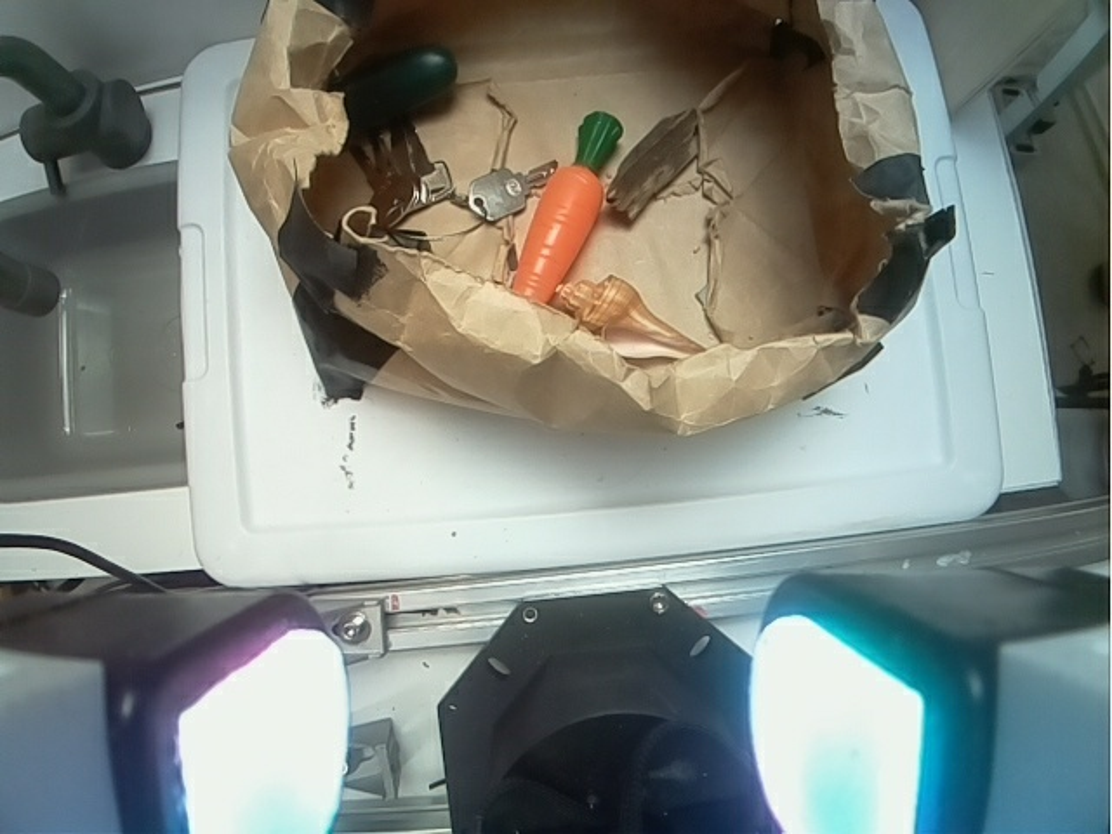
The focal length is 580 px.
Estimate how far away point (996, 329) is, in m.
0.282
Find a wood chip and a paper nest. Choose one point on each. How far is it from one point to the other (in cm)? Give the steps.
Wood chip: pixel (659, 165), depth ≈ 28.3 cm
Paper nest: pixel (523, 339), depth ≈ 18.1 cm
Gap in the image plane ≈ 12.3 cm
Depth gap = 28.3 - 18.1 = 10.2 cm
Straight-line distance = √(gap in the image plane² + depth gap²) = √(12.3² + 10.2²) = 16.0 cm
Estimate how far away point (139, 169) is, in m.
0.296
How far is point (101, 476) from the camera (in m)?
0.286
